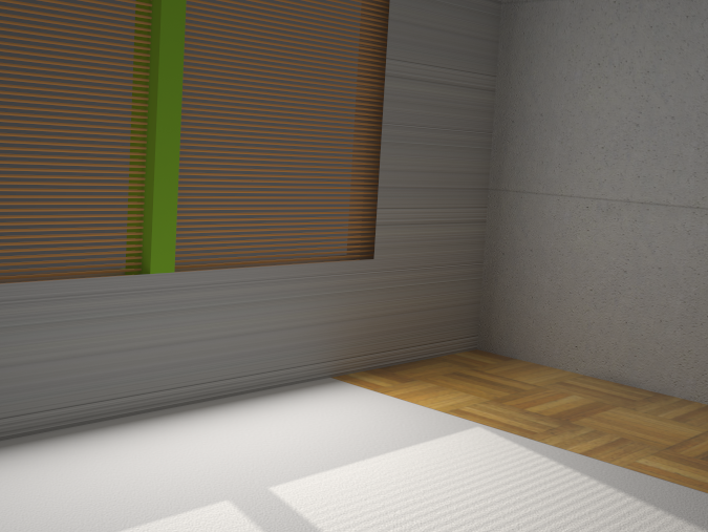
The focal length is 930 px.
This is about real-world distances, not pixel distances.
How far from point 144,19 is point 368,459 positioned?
2.25 meters

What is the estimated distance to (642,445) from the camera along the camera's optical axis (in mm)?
4378

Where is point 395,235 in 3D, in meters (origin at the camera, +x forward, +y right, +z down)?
(5.56, 0.25, -0.18)

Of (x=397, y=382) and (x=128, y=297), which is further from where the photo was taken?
(x=397, y=382)

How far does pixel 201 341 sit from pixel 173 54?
1.40 meters

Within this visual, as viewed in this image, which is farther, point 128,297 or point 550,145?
point 550,145

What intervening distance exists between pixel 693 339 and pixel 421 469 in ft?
7.10

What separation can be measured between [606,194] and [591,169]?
19cm

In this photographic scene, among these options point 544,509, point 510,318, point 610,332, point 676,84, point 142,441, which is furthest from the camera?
point 510,318

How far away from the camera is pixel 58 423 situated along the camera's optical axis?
4.12 metres

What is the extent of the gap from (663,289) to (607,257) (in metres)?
0.39

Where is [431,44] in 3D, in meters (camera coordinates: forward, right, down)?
(5.56, 0.47, -1.34)

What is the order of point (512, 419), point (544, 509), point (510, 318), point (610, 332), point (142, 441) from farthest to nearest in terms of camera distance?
point (510, 318)
point (610, 332)
point (512, 419)
point (142, 441)
point (544, 509)

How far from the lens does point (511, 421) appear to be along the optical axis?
4652 mm

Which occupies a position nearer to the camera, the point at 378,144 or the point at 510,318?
the point at 378,144

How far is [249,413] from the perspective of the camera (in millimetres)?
4521

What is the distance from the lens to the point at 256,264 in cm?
511

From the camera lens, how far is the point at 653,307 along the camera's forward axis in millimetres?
5383

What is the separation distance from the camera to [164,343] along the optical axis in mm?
4464

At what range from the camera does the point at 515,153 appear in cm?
599

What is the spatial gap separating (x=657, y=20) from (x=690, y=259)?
4.56 ft

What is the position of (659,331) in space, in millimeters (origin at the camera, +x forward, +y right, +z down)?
(5372, 1770, 376)

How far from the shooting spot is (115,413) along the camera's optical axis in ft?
14.2
